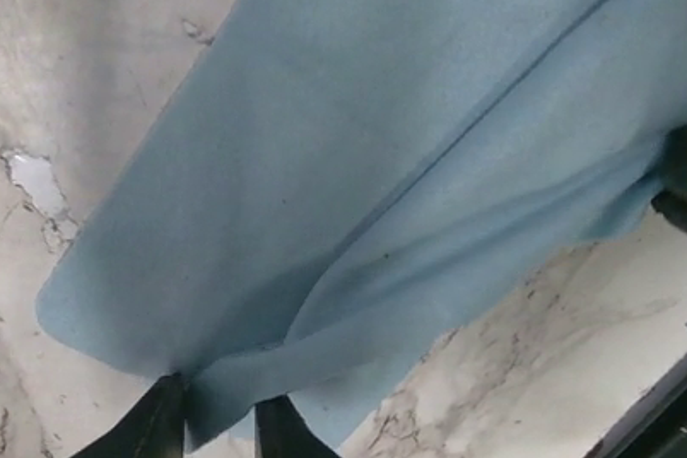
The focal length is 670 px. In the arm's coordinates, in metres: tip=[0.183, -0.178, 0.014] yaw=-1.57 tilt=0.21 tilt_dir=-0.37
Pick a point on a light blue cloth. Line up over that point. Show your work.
Light blue cloth: pixel (440, 88)
Where the gripper would land: (219, 393)
Error right in the picture ≈ 0.038 m
Error up in the picture ≈ 0.068 m
Picture right, in the arm's axes = (cos(yaw), sin(yaw)) = (cos(-1.57), sin(-1.57)) = (0.001, -1.000)
Picture up, in the arm's axes = (-sin(yaw), cos(yaw)) = (1.000, 0.001)
Move = error right × picture right + error up × picture up = 0.038 × (0.001, -1.000) + 0.068 × (1.000, 0.001) = (0.068, -0.038) m
Target = tip + move = (0.183, -0.178) + (0.068, -0.038) = (0.251, -0.216) m
Distance to move = √(0.068² + (-0.038)²) = 0.078 m
Lined up to begin with (within 0.02 m)? 0.078 ≥ 0.02, so no
